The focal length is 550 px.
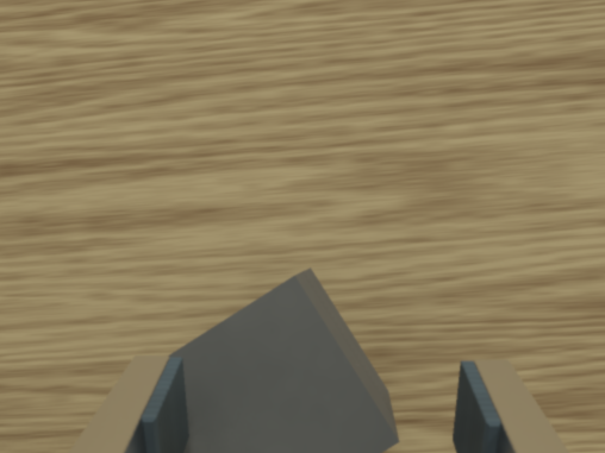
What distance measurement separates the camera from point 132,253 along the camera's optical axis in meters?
0.15

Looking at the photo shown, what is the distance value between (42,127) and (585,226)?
0.15 meters

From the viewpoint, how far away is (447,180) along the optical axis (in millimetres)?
143

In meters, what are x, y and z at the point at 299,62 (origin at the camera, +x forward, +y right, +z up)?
(0.148, -0.001, 0.044)

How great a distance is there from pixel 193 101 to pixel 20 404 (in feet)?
0.31

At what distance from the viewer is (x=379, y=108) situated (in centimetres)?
14.5

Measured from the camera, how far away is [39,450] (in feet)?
0.49

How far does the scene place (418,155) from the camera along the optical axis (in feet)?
0.47

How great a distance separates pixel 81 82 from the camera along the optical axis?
15.3cm

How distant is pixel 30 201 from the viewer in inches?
6.04

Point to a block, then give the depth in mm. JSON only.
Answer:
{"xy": [281, 401], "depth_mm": 107}

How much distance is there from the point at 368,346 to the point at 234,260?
1.65 inches

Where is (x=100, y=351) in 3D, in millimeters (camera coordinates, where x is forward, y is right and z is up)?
(150, -54, -33)

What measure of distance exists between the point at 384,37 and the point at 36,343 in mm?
124

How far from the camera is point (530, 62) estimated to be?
0.465 ft
